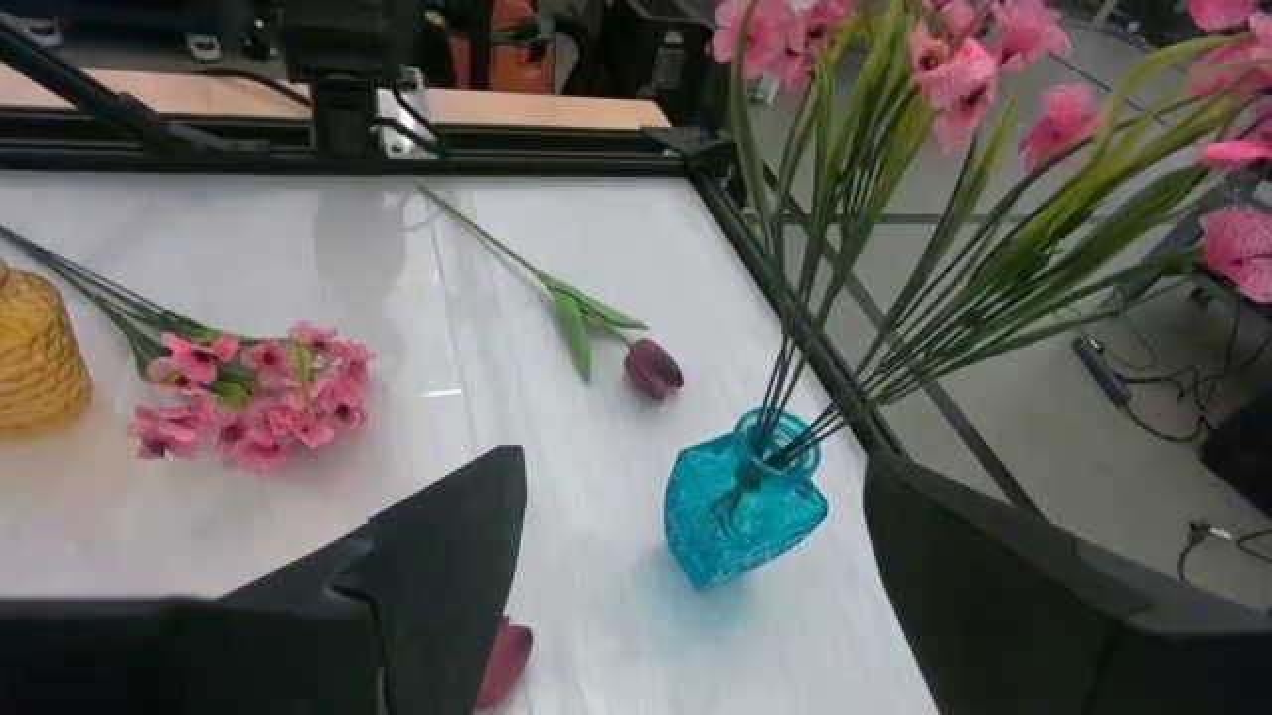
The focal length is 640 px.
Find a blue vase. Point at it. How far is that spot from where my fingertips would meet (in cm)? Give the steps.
Where the fingertips would meet: at (701, 469), depth ≈ 10.9 cm
Blue vase: at (744, 507), depth ≈ 34.5 cm
Forward = object depth - fingertip depth = 34.5 - 10.9 = 23.6 cm
Right of the fingertips ≈ 4.6 cm
Down from the fingertips ≈ 6.1 cm
Straight-line distance = √(forward² + right² + down²) = √(23.6² + 4.6² + 6.1²) = 24.8 cm
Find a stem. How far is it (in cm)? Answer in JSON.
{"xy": [497, 245], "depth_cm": 58.5}
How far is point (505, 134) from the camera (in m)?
0.697
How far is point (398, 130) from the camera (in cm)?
62.6
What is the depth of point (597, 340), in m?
0.531
